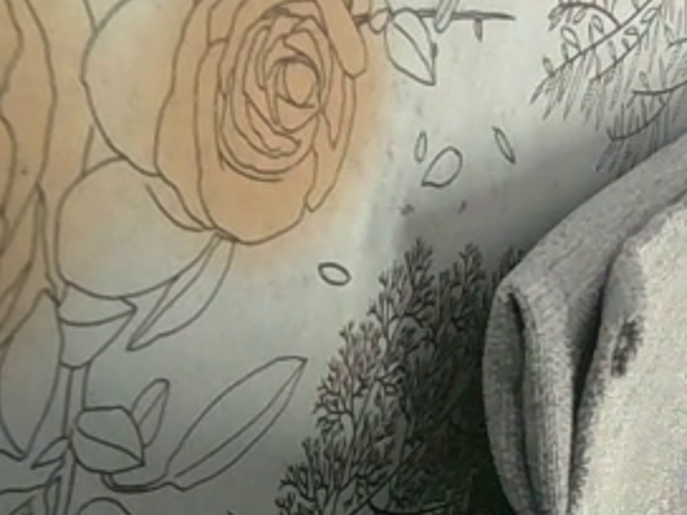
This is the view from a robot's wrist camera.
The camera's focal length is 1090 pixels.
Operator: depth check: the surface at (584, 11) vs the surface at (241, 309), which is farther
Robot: The surface at (584, 11).
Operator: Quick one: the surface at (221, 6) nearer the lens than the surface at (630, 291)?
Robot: Yes.
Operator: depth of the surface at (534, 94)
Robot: 14.4 centimetres.
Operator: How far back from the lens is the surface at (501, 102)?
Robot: 13.7 centimetres.
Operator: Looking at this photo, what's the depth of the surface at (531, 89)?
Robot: 14.4 centimetres.
